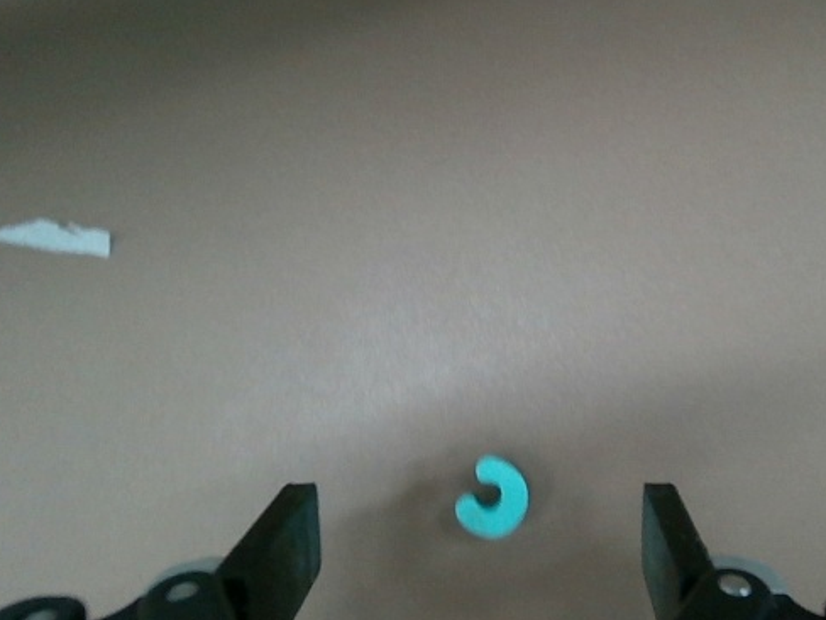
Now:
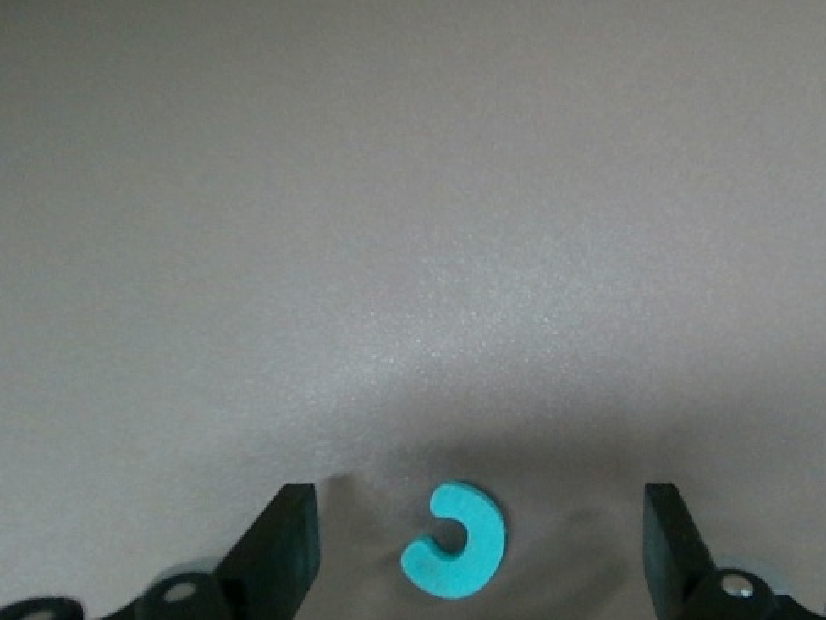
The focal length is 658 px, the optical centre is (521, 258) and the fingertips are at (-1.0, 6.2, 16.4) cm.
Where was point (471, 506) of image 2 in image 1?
[503, 472]
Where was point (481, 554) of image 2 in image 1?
[511, 507]
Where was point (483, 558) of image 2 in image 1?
[513, 510]
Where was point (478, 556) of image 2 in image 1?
[509, 509]
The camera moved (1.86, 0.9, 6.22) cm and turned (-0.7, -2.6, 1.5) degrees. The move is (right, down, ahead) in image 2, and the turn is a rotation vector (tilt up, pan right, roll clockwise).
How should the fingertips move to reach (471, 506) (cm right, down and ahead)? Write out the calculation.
Same point in image 1: (503, 472)
Lens distortion: small
Without the rotation = (503, 472) rotated by (0.7, 2.6, -1.5) degrees = (538, 463)
Shift in x = 538 - 471 = 67 px
Pixels from centre = 538 - 521 = 17 px
Depth = (focal length * move right - pixels from centre * move ahead) / shift = (658 * 1.86 - 17 * 6.22) / 67 = (1223.88 - 105.74) / 67 = 1118.14 / 67 = 16.7 cm
Right of the camera = (x - centre x) * depth / focal length = (471 - 521) * 16.7 / 658 = -1.3 cm
Down from the camera = (y - centre y) * depth / focal length = (506 - 258) * 16.7 / 658 = 6.3 cm
Offset = (right, down, depth) - fingertips = (-1.3, 6.3, 16.7) - (-1.0, 6.2, 16.4) = (-0.3, 0.1, 0.3) cm
Would the fingertips close on that exact spot? yes
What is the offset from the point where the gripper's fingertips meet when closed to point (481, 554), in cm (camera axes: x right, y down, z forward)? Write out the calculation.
Same point in image 1: (511, 507)
Lens distortion: small
Without the rotation = (511, 507) rotated by (0.7, 2.6, -1.5) degrees = (547, 498)
Shift in x = 547 - 481 = 66 px
Pixels from centre = 547 - 521 = 26 px
Depth = (focal length * move right - pixels from centre * move ahead) / shift = (658 * 1.86 - 26 * 6.22) / 66 = (1223.88 - 161.72) / 66 = 1062.16 / 66 = 16.1 cm
Right of the camera = (x - centre x) * depth / focal length = (481 - 521) * 16.1 / 658 = -1.0 cm
Down from the camera = (y - centre y) * depth / focal length = (554 - 258) * 16.1 / 658 = 7.2 cm
Offset = (right, down, depth) - fingertips = (-1.0, 7.2, 16.1) - (-1.0, 6.2, 16.4) = (0.0, 1.0, -0.3) cm
Would the fingertips close on that exact spot? maybe
